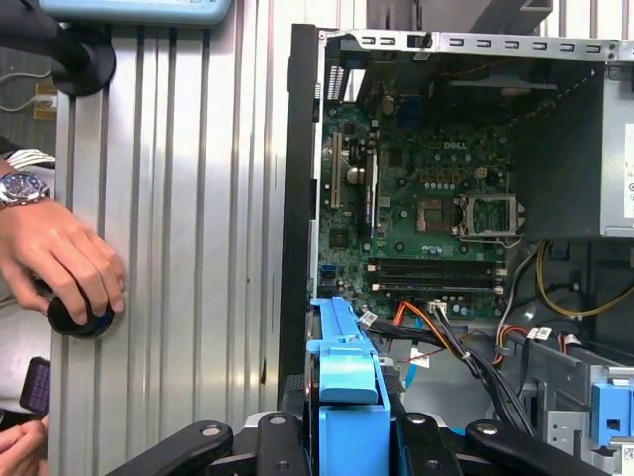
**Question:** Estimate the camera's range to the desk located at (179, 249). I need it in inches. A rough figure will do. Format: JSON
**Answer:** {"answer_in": 19}

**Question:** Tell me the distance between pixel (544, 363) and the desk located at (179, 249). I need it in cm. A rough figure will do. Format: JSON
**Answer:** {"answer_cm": 41}

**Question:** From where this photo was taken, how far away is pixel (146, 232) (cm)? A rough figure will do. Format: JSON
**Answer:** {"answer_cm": 47}

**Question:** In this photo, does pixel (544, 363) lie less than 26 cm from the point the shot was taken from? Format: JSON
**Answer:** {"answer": false}

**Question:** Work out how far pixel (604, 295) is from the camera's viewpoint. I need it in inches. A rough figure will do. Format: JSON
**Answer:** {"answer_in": 17}

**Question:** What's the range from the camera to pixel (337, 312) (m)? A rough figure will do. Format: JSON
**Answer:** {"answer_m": 0.19}

